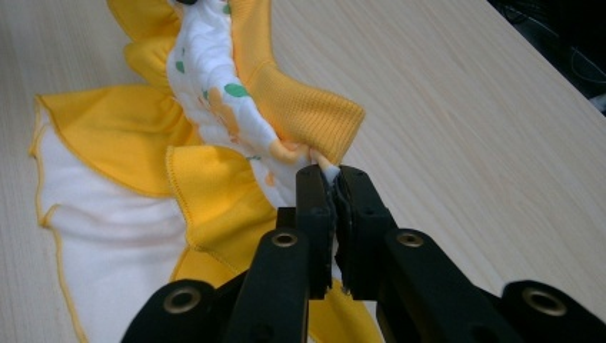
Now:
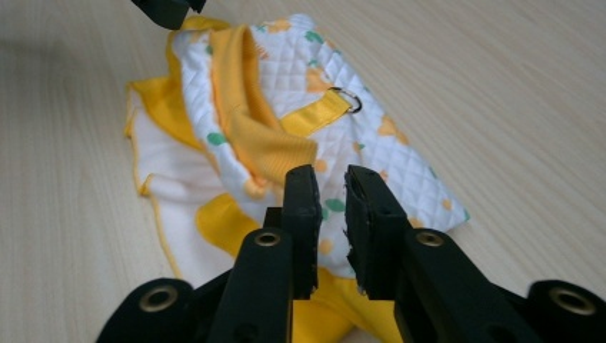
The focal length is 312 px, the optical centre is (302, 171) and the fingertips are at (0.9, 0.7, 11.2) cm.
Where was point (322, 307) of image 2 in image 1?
out of view
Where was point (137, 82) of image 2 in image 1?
[47, 96]
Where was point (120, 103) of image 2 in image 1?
[28, 115]
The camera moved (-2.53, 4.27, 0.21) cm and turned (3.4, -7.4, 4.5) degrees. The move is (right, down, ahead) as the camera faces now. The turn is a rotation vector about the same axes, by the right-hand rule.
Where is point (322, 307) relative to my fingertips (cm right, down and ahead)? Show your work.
In image 1: out of view, so can't triangulate
Estimated depth: about 16.6 cm
Right of the camera = (x - centre x) * depth / focal length = (322 - 302) * 16.6 / 312 = 1.1 cm
Down from the camera = (y - centre y) * depth / focal length = (307 - 171) * 16.6 / 312 = 7.2 cm
Offset = (right, down, depth) - fingertips = (1.1, 7.2, 16.6) - (0.9, 0.7, 11.2) = (0.2, 6.5, 5.4) cm
Would closing now pinch that exact spot? no
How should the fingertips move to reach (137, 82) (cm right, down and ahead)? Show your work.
In image 1: (47, 96)
Lens distortion: small
With the camera's turn undone = (47, 96) rotated by (-3.4, 7.4, -4.5) degrees = (106, 138)
Disparity in y = 138 - 82 = 56 px
Pixels from centre = 138 - 171 = -33 px
Depth = (focal length * move down - pixels from centre * move ahead) / disparity = (312 * 4.27 - (-33) * 0.21) / 56 = (1332.24 - (-6.93)) / 56 = 1339.17 / 56 = 23.9 cm
Right of the camera = (x - centre x) * depth / focal length = (137 - 302) * 23.9 / 312 = -12.6 cm
Down from the camera = (y - centre y) * depth / focal length = (82 - 171) * 23.9 / 312 = -6.8 cm
Offset = (right, down, depth) - fingertips = (-12.6, -6.8, 23.9) - (0.9, 0.7, 11.2) = (-13.5, -7.5, 12.7) cm
Would closing now pinch that exact spot? no
